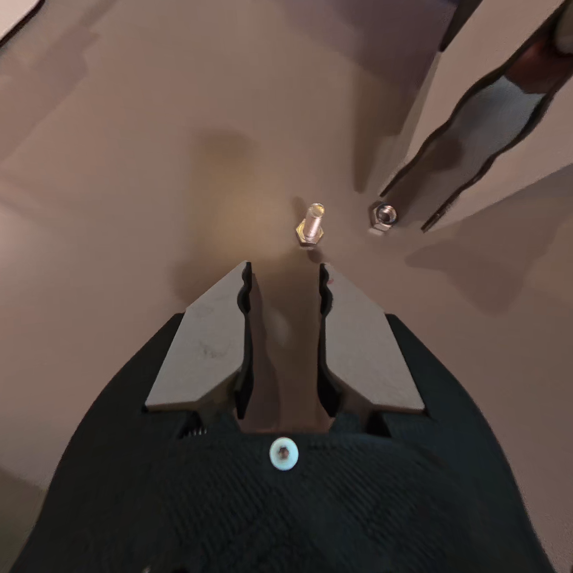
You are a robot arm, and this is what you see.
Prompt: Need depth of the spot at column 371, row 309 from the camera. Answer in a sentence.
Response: The camera is 9.5 cm from the spot at column 371, row 309.

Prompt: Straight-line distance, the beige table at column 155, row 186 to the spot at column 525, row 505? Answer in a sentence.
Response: It comes to 31.5 cm.

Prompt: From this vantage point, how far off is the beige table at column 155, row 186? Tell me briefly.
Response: About 16.9 cm from the camera.

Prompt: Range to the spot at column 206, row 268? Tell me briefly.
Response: 16.2 cm or so.

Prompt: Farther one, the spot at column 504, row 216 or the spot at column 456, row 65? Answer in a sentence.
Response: It would be the spot at column 504, row 216.

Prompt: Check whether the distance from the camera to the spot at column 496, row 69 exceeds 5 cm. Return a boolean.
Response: true

